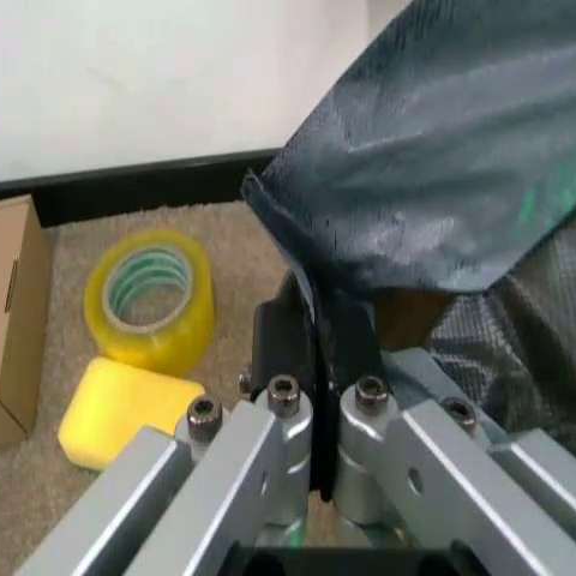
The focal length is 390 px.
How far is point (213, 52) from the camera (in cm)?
39.7
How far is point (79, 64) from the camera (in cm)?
38.5
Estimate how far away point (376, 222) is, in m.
0.12
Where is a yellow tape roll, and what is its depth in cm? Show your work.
Location: (153, 258)
Opposite edges: (84, 303), (213, 303)
Apparent span = 213 - 84 = 129 px
True span ≈ 12.3 cm
Depth = focal length · true span / apparent span = 390 · 12.3 / 129 = 37.2 cm
